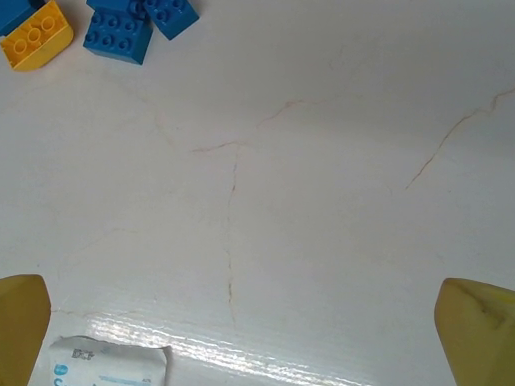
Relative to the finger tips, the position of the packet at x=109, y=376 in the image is lower.
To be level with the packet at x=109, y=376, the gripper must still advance 0.117 m.
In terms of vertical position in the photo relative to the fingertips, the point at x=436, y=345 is further down.
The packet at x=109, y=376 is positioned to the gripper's left.
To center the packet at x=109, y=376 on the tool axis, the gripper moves 0.099 m left and 0.208 m down.
